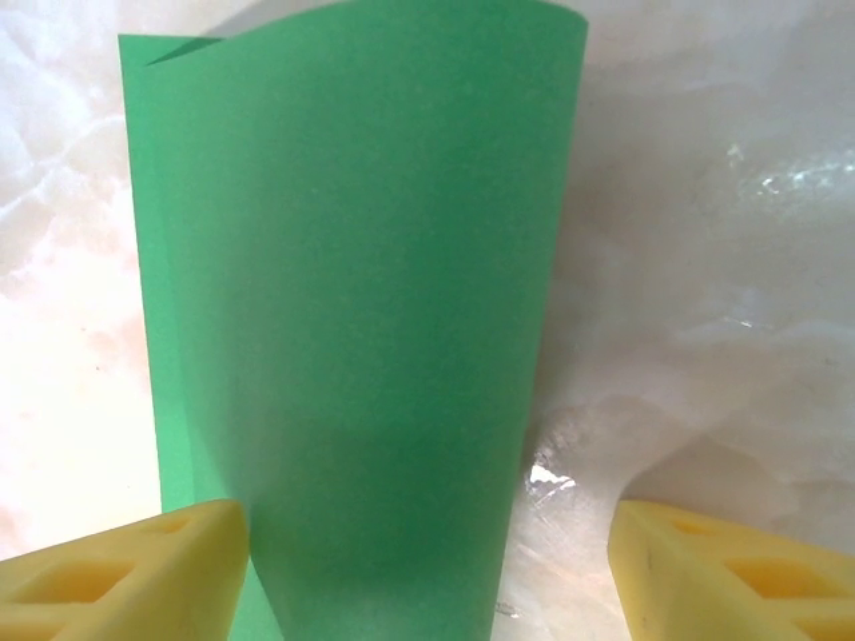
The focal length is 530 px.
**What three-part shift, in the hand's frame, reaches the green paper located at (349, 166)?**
Left: 1.0cm / up: 6.2cm / back: 0.4cm.

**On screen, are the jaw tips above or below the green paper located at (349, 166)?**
Below.

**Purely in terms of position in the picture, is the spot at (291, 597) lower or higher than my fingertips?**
Lower.

